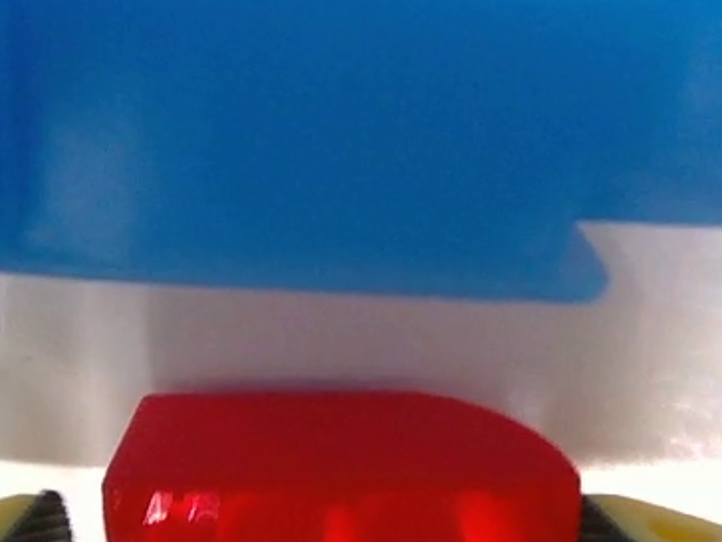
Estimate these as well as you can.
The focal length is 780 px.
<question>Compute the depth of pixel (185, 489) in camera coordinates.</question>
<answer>Its depth is about 0.076m.</answer>
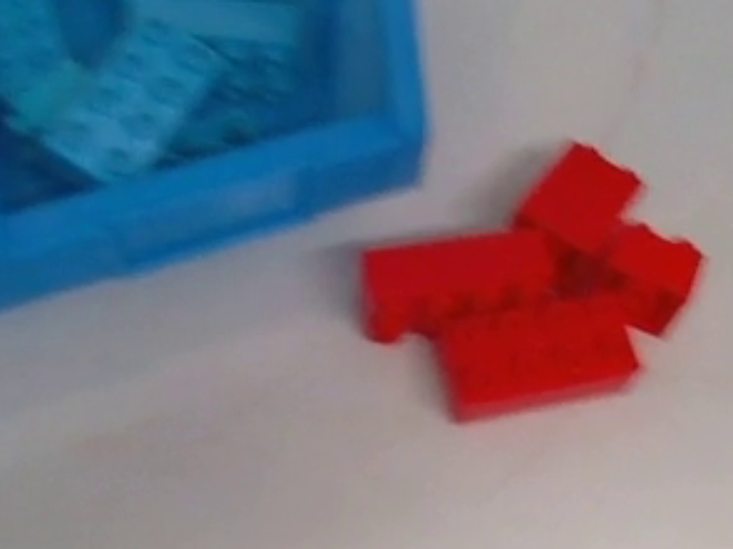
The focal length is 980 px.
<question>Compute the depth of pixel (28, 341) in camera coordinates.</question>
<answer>Its depth is about 0.341m.</answer>
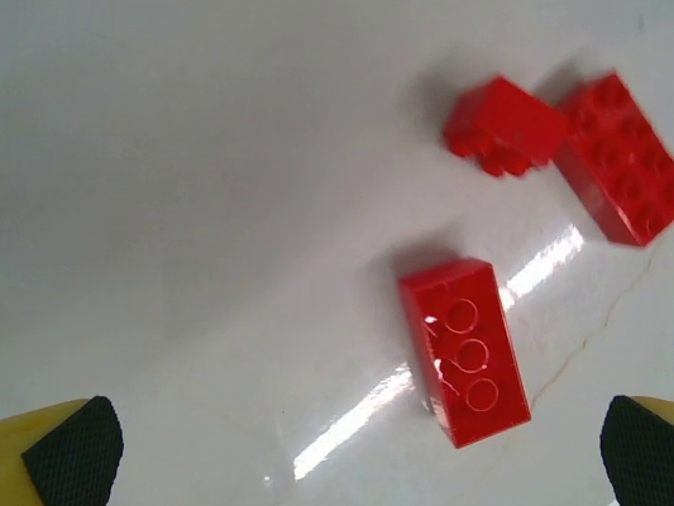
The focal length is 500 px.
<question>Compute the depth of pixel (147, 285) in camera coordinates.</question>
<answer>Its depth is about 0.184m.</answer>
